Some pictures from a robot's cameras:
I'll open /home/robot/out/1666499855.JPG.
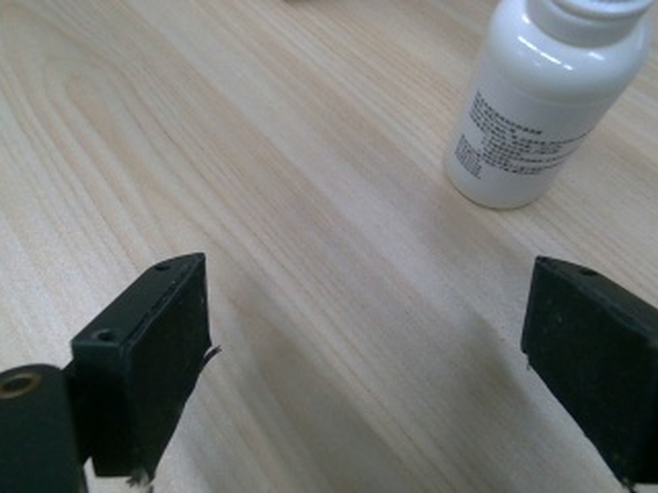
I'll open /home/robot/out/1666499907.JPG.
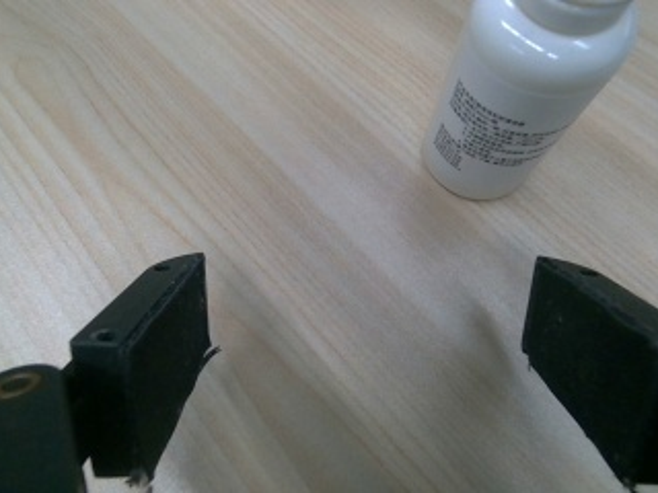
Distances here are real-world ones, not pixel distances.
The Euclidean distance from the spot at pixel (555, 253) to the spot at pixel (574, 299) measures 4.7 cm.
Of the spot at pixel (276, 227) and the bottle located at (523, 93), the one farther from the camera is the spot at pixel (276, 227).
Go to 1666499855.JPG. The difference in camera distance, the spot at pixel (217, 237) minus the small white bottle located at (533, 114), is 3.5 cm.
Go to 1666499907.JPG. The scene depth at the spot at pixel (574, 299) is 7.8 cm.
